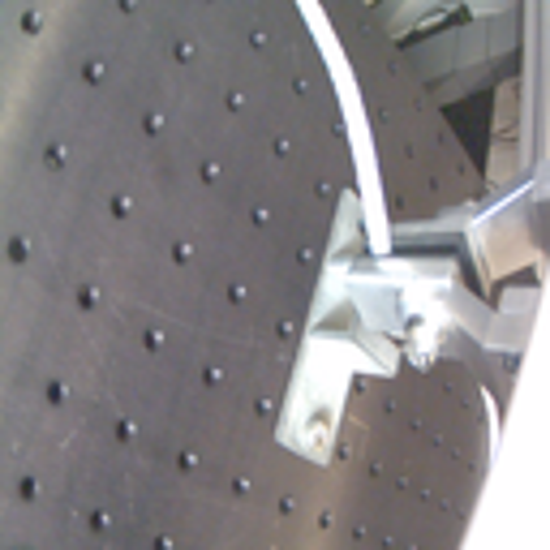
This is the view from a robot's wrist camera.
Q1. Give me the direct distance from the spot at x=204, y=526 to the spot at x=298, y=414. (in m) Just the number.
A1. 0.050

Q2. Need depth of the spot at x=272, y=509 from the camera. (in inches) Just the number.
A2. 6.8

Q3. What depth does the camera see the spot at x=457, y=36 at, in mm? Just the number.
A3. 736

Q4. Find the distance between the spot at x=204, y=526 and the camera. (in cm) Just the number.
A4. 15.5

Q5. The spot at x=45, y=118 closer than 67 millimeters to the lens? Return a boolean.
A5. false

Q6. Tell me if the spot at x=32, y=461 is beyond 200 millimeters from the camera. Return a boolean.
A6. false

